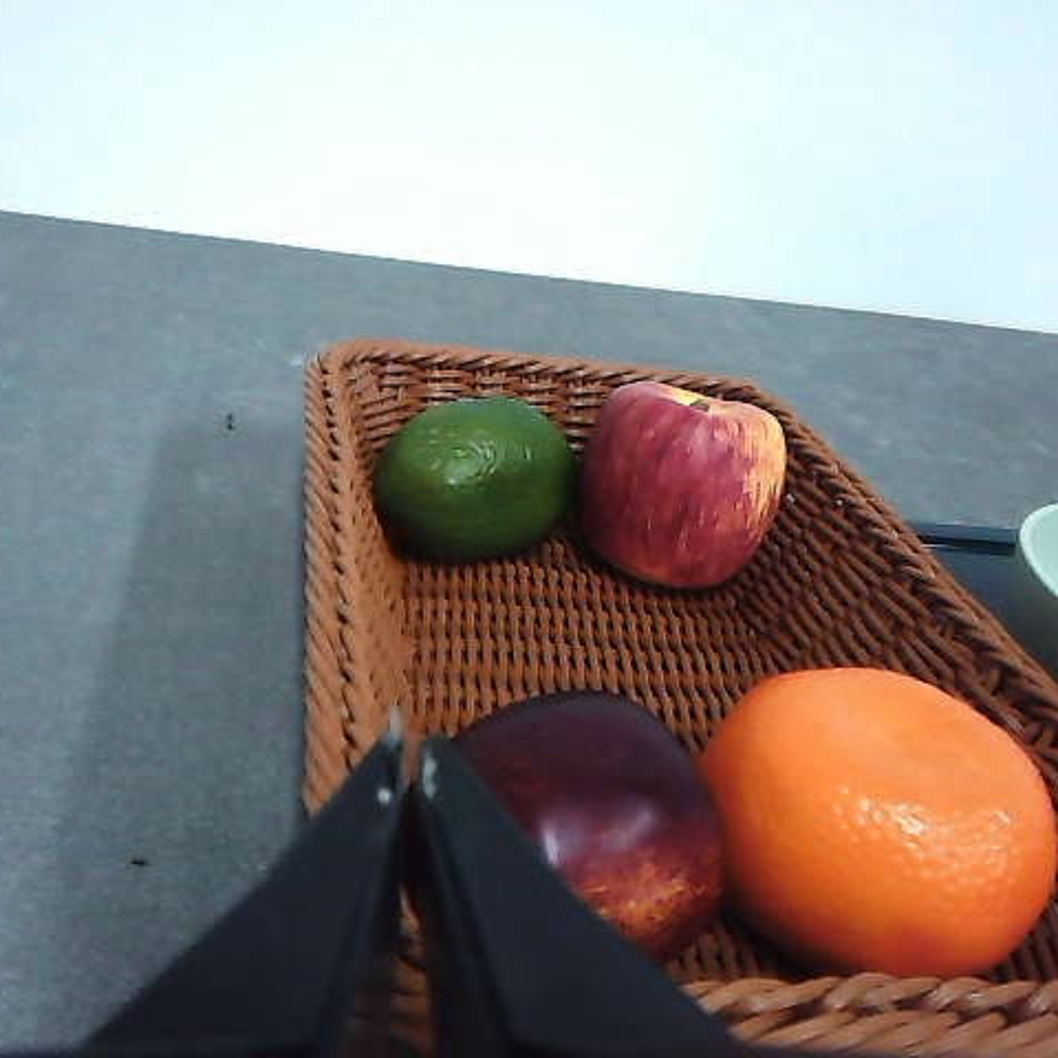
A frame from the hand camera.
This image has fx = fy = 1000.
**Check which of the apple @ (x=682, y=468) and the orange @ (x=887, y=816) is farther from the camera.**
the apple

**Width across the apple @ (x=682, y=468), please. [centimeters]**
~6.9 centimeters

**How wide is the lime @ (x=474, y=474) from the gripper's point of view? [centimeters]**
~7.1 centimeters

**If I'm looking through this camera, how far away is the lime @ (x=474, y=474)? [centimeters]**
~33.8 centimeters

